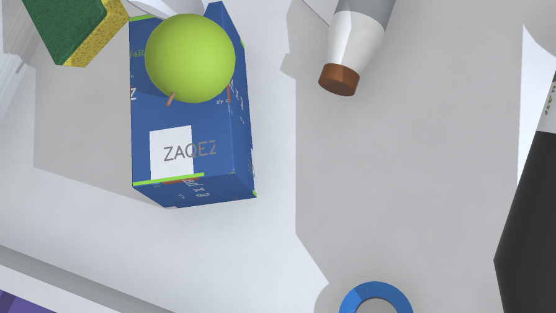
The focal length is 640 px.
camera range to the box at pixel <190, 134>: 45.3 centimetres
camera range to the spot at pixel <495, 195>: 47.7 centimetres
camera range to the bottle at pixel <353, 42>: 48.7 centimetres
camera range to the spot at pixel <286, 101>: 52.9 centimetres
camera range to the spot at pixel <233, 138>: 45.1 centimetres
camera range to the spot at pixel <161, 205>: 52.2 centimetres
